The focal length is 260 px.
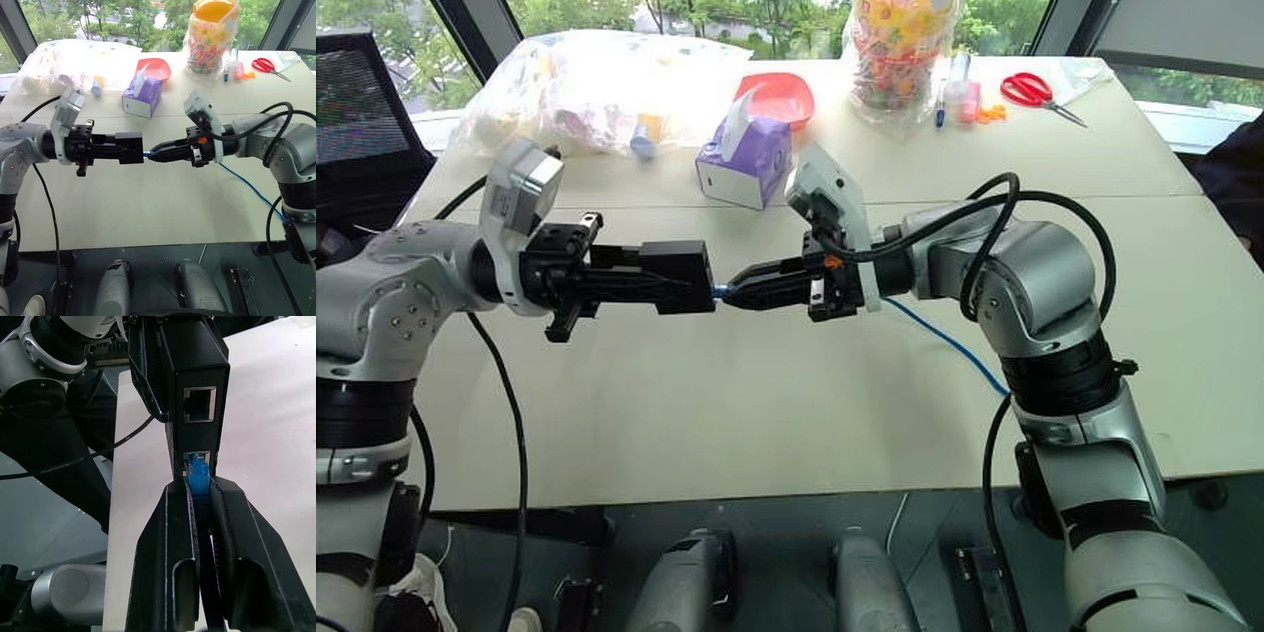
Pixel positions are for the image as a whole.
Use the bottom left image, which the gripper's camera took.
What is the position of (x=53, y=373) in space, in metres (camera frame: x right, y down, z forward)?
(-0.094, -0.091, 0.239)

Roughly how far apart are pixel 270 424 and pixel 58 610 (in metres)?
0.376

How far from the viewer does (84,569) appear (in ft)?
1.318

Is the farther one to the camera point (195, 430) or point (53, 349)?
point (53, 349)

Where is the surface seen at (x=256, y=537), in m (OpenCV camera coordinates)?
(0.024, 0.015, 0.061)

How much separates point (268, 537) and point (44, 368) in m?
0.241

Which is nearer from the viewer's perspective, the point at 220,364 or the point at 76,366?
the point at 220,364

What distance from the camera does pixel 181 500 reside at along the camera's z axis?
74 millimetres

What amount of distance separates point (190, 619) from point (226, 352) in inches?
3.46

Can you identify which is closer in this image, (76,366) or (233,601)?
(233,601)

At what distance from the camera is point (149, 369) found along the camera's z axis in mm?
100

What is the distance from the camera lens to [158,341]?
0.335 ft

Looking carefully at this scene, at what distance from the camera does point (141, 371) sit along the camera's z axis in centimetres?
10.1

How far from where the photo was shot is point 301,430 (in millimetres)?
293

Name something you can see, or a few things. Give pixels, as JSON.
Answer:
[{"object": "blue Ethernet cable", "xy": [198, 476]}]

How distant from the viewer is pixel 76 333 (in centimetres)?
21.0

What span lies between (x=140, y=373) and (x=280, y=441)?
9.58 inches

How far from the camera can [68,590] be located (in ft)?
1.243
